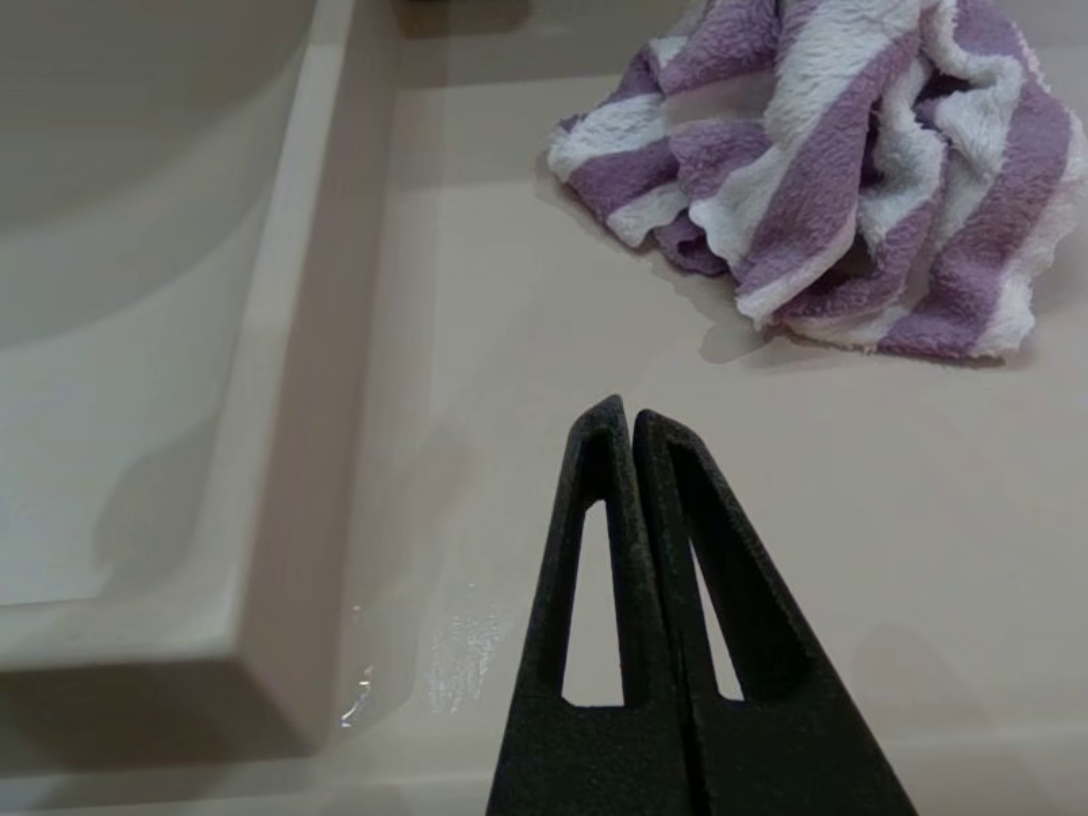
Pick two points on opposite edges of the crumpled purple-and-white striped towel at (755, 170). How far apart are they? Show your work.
Physical size ≈ 17.2 cm
Opposite edges: (550, 170), (1087, 170)
Apparent size = 1087 − 550 = 537 px
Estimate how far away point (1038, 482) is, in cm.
24.3
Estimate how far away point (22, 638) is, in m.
0.185
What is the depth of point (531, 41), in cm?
38.8
